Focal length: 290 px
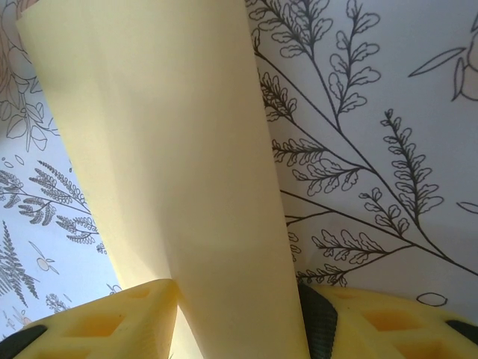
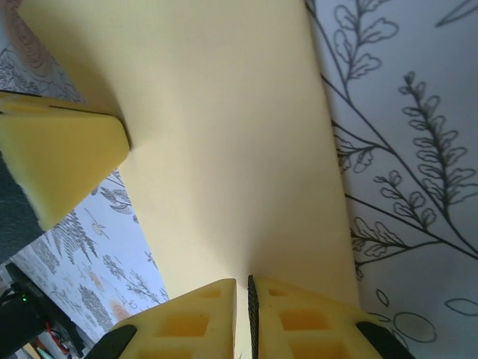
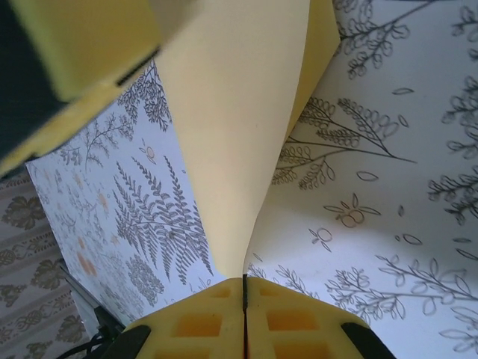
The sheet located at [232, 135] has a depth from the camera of 12.4 centimeters.
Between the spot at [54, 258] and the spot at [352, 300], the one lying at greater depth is the spot at [54, 258].
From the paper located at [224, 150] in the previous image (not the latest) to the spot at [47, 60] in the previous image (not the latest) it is 9.6 centimeters.
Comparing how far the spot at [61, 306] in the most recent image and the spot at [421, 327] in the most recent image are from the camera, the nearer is the spot at [421, 327] in the most recent image.
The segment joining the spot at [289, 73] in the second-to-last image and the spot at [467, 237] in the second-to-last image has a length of 4.7 centimeters.
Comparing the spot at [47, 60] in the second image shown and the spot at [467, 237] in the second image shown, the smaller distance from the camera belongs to the spot at [467, 237] in the second image shown.
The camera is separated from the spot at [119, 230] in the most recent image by 27.5 centimeters.
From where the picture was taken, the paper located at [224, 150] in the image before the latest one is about 7.9 centimeters away.
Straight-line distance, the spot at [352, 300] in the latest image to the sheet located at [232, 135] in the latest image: 8.2 centimeters.
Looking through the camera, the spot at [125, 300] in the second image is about 19.4 centimeters away.
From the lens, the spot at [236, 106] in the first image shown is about 7.1 centimeters away.
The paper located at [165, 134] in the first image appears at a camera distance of 7.9 centimeters.
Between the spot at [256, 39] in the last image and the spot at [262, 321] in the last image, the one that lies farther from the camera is the spot at [256, 39] in the last image.
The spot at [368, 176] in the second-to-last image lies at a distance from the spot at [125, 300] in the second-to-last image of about 18.8 centimeters.
